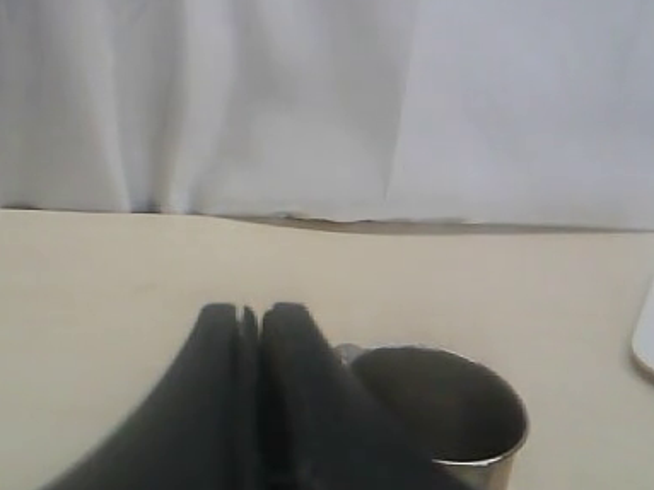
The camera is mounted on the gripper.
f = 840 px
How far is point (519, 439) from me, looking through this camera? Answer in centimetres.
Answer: ~37.2 centimeters.
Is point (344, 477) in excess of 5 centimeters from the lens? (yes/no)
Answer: Yes.
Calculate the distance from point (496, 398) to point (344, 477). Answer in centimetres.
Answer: ~34.2 centimeters.
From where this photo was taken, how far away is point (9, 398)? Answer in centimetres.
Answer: ~47.5 centimeters.
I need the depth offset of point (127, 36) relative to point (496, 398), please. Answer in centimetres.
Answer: ~24.4 centimeters.
